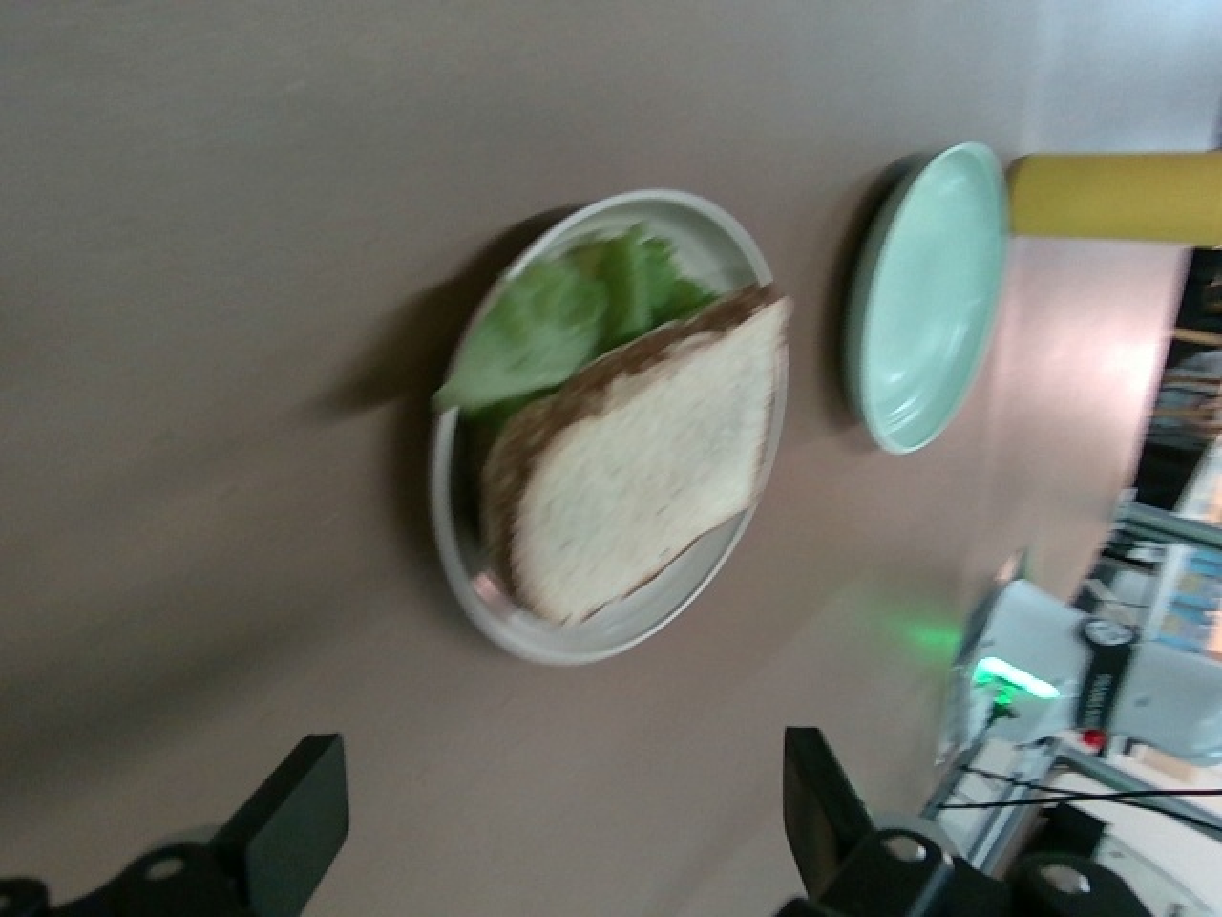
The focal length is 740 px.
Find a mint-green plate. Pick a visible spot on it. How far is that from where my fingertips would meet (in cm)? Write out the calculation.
Where the fingertips would meet: pixel (570, 746), depth ≈ 16.4 cm
Mint-green plate: pixel (927, 281), depth ≈ 51.5 cm
Forward = object depth − fingertip depth = 51.5 − 16.4 = 35.1 cm
Right of the fingertips ≈ 22.7 cm
Down from the fingertips ≈ -19.1 cm
Total distance = √(forward² + right² + down²) = √(35.1² + 22.7² + (-19.1)²) = 46.0 cm
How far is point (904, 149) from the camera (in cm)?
45.6
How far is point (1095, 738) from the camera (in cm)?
80.1
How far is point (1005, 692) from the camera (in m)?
0.839
